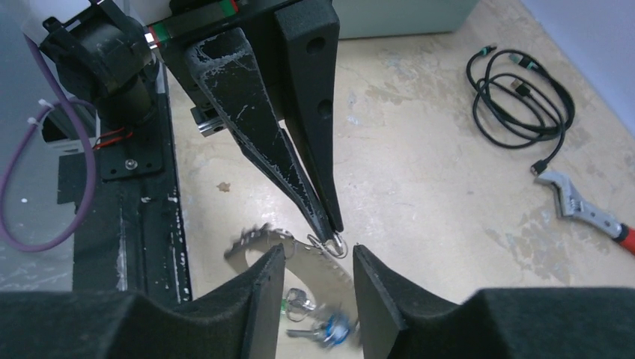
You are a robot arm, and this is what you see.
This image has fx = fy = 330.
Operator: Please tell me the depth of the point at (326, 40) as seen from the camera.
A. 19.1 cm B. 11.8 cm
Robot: B
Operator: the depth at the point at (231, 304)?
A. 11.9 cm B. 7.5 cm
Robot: B
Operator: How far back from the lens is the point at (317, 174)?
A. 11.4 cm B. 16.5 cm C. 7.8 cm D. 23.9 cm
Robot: B
